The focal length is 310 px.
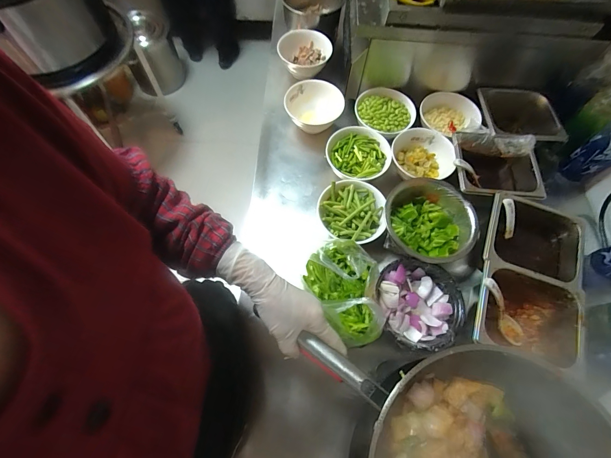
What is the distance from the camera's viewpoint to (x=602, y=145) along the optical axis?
0.649m

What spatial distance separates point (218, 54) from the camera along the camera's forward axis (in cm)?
201.1

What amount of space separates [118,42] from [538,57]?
1.360 m

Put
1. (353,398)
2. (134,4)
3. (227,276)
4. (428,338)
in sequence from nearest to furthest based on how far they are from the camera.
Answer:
(227,276) < (353,398) < (428,338) < (134,4)

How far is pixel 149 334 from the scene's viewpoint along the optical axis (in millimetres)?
246

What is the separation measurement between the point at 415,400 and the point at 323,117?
0.651m

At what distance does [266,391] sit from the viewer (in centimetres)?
55.5

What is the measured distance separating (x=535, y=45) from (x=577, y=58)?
98 mm

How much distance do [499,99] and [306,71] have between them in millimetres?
501

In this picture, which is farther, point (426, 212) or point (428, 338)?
point (426, 212)

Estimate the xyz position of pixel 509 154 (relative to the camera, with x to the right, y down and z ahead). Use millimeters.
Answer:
(454, -166, 686)

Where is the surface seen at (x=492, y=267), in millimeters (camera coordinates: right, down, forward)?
(339, 69, 559)

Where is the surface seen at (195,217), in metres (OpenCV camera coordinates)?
(-0.137, -0.015, 0.384)

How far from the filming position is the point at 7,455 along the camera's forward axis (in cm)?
15.3

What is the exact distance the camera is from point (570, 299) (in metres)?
0.544

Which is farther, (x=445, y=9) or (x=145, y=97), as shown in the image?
(x=145, y=97)

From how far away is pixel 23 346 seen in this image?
6.09 inches

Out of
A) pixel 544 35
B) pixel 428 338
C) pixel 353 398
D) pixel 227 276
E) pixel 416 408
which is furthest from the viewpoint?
pixel 544 35

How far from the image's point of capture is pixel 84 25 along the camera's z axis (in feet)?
3.630

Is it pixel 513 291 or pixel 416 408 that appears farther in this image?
pixel 513 291

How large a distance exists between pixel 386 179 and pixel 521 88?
0.389 metres

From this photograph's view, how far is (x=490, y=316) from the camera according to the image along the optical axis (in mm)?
620

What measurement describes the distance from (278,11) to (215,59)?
1181 millimetres
